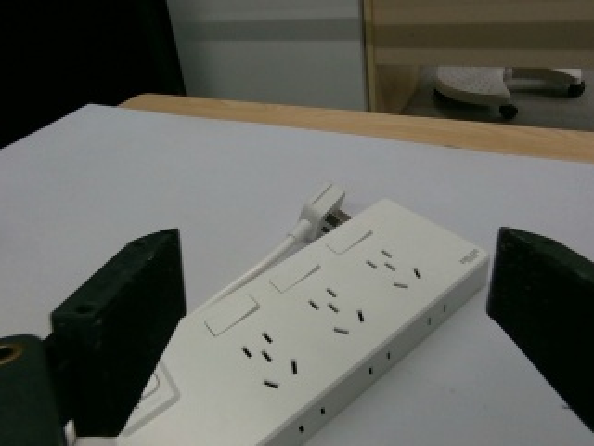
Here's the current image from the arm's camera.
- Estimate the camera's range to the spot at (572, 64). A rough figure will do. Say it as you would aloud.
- one hundred fourteen centimetres
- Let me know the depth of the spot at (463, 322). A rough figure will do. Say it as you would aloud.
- twenty-two centimetres
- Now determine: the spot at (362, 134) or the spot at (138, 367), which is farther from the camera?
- the spot at (362, 134)
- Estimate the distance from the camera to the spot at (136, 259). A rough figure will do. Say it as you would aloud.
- eight centimetres
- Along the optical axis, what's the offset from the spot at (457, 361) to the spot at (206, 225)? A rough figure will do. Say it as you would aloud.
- thirteen centimetres
